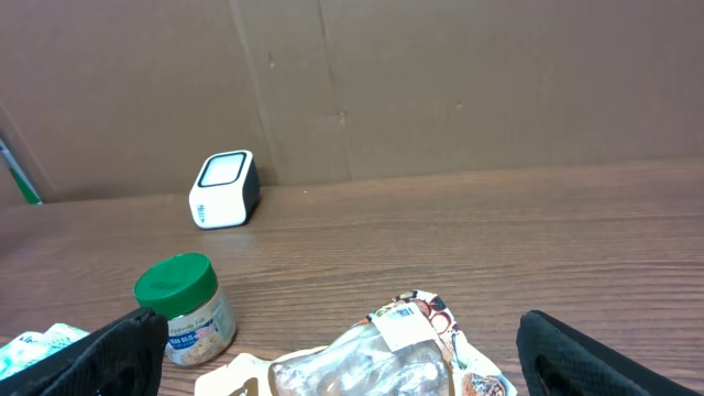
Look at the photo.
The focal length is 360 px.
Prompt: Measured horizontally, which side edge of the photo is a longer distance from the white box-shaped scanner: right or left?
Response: right

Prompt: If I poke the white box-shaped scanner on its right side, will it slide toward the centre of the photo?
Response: no

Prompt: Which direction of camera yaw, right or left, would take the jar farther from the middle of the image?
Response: right

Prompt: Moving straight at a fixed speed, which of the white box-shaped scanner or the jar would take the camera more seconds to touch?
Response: the white box-shaped scanner

